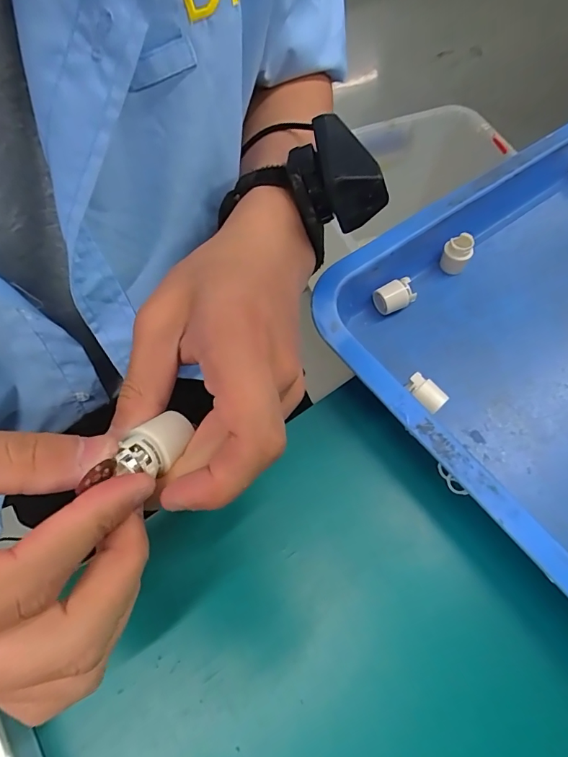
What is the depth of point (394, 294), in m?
0.317
